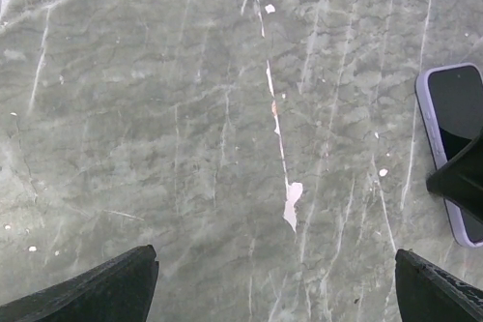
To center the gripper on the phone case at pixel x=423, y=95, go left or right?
right
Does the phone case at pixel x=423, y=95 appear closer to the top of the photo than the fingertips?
yes
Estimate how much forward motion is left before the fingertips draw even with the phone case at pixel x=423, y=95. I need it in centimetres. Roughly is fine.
~21 cm
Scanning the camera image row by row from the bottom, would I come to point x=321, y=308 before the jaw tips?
yes
